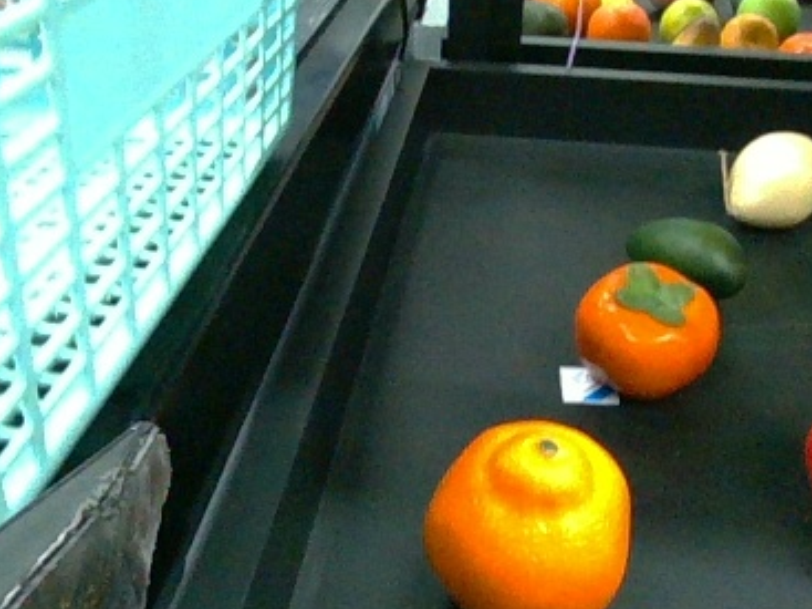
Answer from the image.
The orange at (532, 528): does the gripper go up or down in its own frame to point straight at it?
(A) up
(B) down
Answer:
(B) down
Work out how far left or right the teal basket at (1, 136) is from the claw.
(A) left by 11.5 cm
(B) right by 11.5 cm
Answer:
(A) left by 11.5 cm
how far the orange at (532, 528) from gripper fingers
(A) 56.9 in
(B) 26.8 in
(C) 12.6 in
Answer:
(C) 12.6 in
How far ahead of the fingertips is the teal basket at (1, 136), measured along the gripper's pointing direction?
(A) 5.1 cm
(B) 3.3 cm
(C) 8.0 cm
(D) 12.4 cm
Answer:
(D) 12.4 cm
